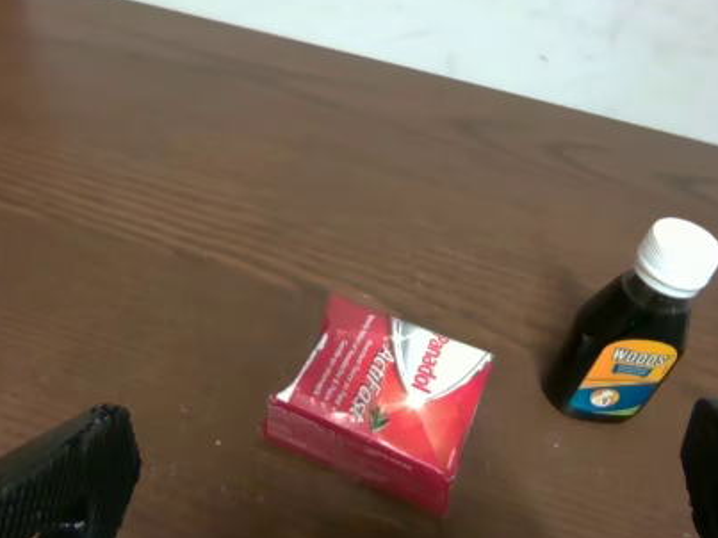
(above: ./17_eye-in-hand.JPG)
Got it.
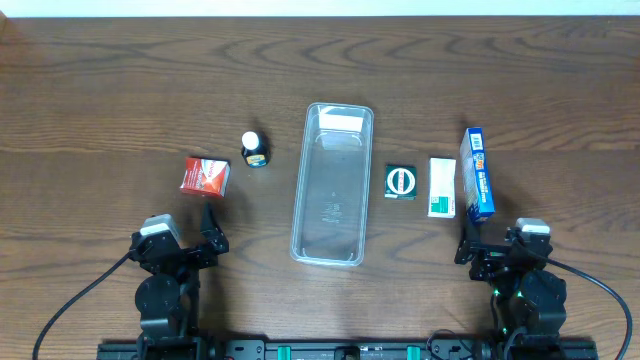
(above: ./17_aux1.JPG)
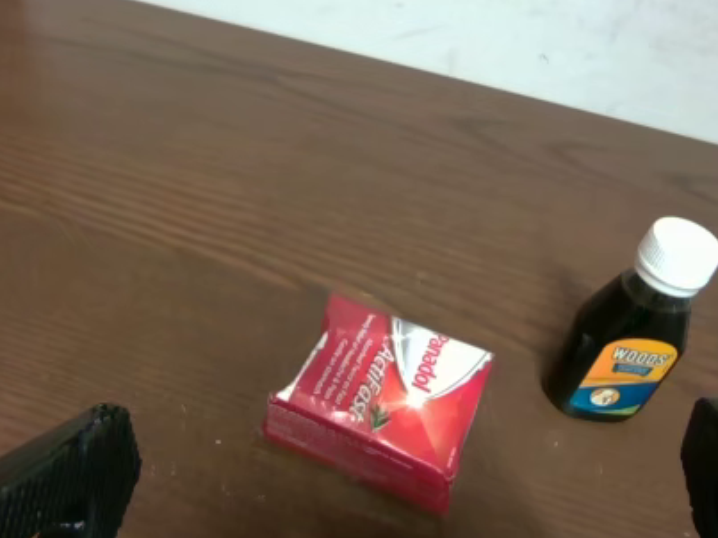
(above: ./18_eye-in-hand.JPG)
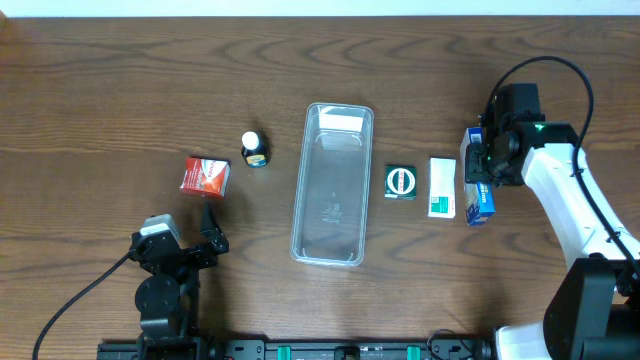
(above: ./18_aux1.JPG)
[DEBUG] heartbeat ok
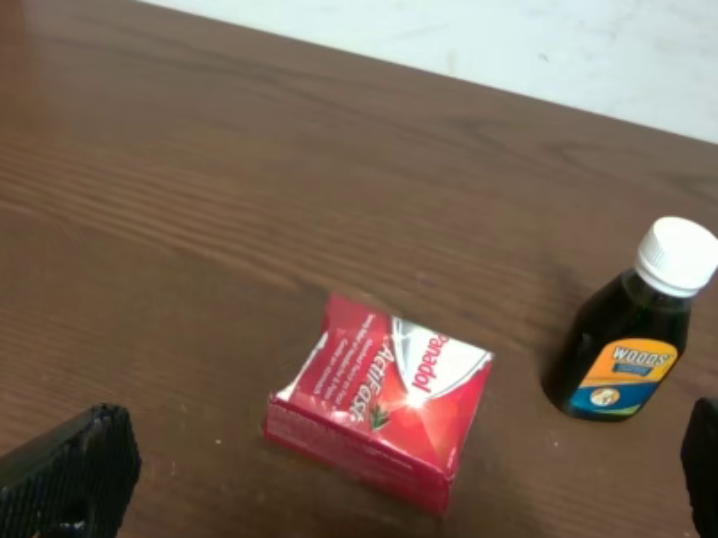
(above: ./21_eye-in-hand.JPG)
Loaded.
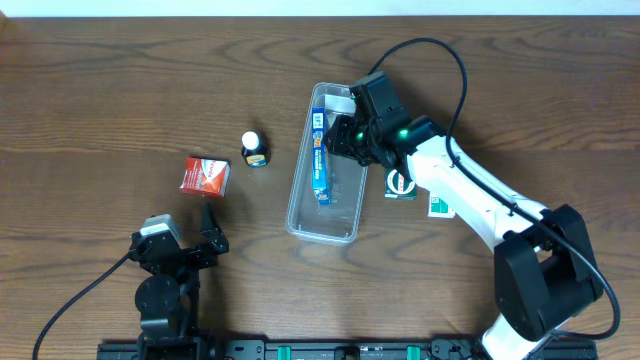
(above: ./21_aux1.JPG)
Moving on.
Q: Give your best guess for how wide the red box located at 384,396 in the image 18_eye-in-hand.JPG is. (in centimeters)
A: roughly 7.6 centimetres
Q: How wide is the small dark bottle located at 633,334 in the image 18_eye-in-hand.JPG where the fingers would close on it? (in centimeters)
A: roughly 4.6 centimetres
